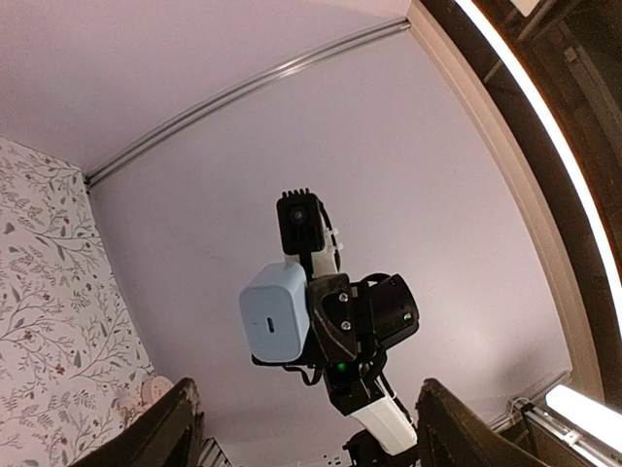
Please tell me the depth of the surface at [111, 55] as seen from the camera. In centimeters, please. Tell me briefly. 45.7 cm, roughly.
The surface at [570, 112] closer than 450 cm to the lens? (yes/no) yes
What's the distance from my viewpoint to the surface at [308, 232], in centimeters? Answer in a sentence. I'd say 27.9 cm.
Out of the surface at [123, 146] and the surface at [425, 416], which one is the farther away? Answer in a sentence. That's the surface at [123, 146].
